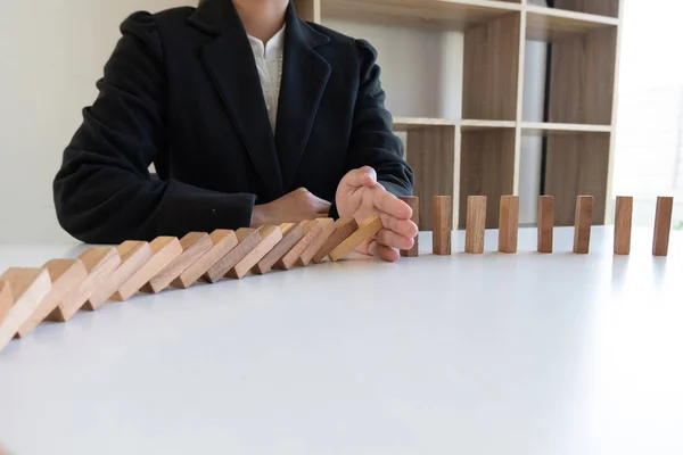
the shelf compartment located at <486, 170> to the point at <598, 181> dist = 0.3 metres
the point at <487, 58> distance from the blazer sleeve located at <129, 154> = 1.2 metres
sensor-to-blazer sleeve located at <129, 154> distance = 1.3 metres
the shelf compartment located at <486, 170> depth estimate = 2.2 metres
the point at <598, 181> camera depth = 2.3 metres
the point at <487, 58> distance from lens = 2.1 metres
